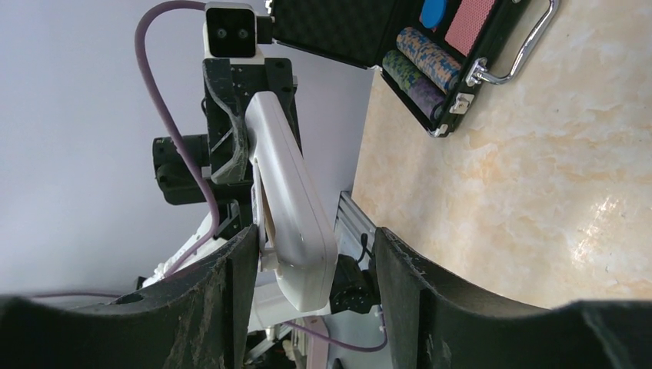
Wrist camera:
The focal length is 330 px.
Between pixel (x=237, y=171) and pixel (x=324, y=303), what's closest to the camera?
pixel (x=324, y=303)

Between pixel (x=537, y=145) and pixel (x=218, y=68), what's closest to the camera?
pixel (x=218, y=68)

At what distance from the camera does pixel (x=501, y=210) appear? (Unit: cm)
39.9 centimetres

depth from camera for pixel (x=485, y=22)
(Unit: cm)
36.8 centimetres

